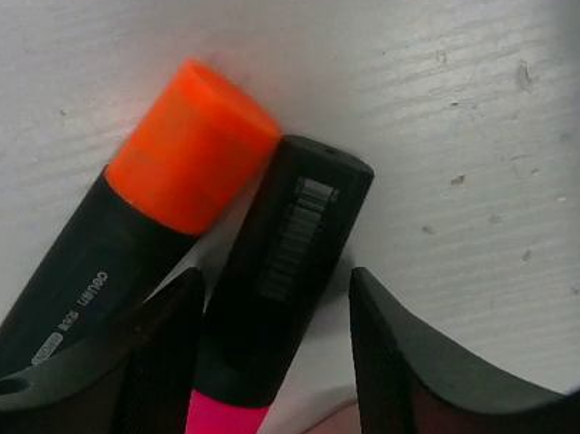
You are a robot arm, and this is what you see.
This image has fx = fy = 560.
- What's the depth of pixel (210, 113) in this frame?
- 4.6in
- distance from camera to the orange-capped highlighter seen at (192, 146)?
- 4.7in
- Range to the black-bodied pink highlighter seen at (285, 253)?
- 5.2in
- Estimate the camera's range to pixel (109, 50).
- 4.9in
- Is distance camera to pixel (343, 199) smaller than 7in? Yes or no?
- yes
